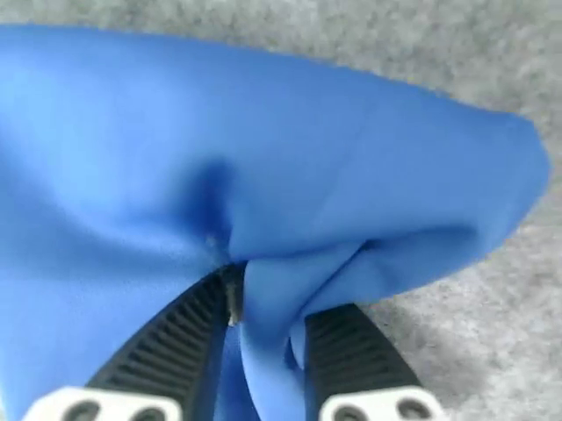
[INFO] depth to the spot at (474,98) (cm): 10
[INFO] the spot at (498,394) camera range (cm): 13
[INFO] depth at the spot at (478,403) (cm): 13
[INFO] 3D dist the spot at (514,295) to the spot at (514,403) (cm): 4
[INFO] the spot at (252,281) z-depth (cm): 11
